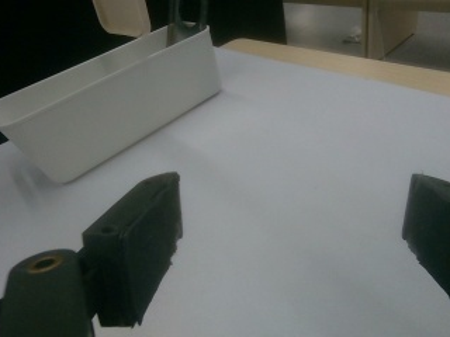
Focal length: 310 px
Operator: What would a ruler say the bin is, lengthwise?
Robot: approx. 25.9 centimetres
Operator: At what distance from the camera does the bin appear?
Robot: approx. 35.7 centimetres
